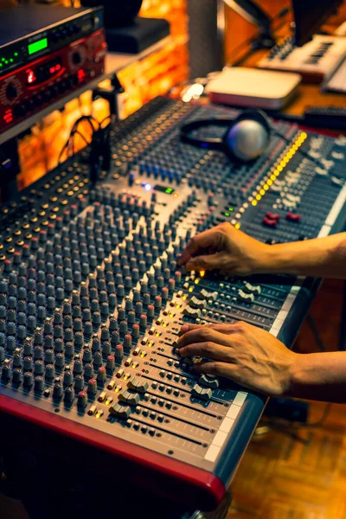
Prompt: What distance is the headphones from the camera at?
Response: 1.87 metres

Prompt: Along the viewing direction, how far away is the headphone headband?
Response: 2.01 metres

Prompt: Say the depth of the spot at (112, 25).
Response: 2.06 metres

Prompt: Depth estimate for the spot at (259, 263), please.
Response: 1.61 metres

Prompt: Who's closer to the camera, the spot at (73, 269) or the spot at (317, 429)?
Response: The spot at (73, 269)

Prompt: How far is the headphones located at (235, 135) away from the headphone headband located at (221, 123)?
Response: 0.14 metres

